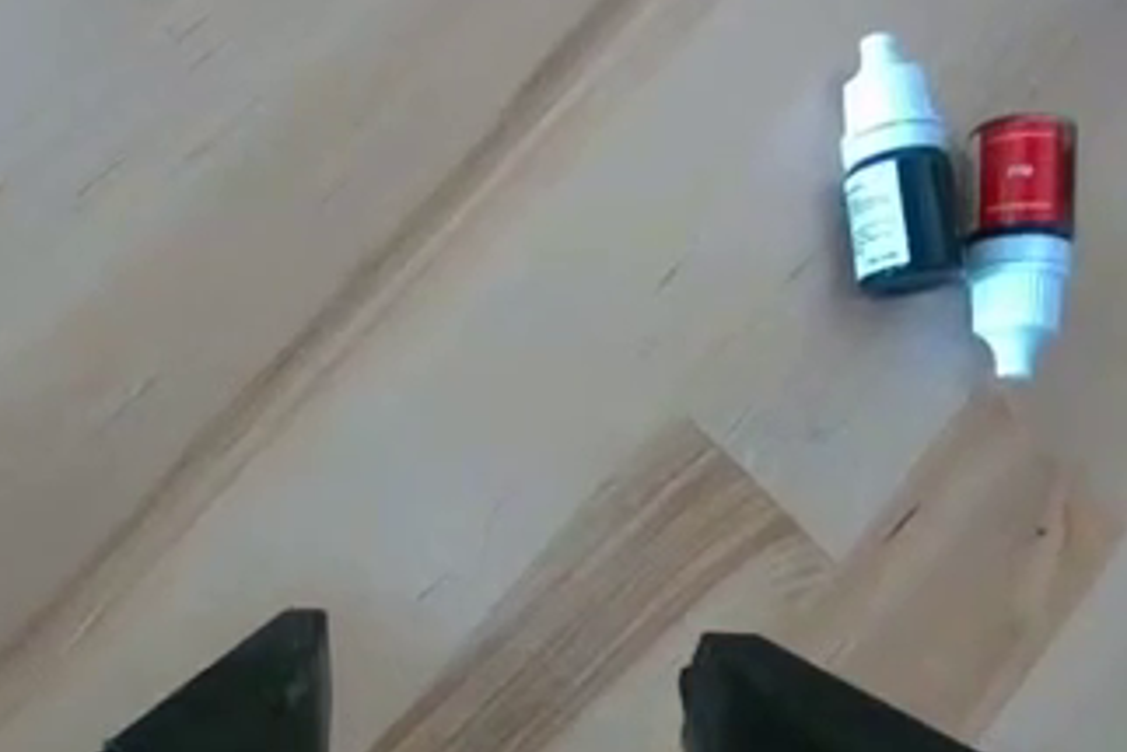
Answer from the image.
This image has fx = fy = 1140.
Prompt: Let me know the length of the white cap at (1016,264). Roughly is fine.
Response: 1 inch

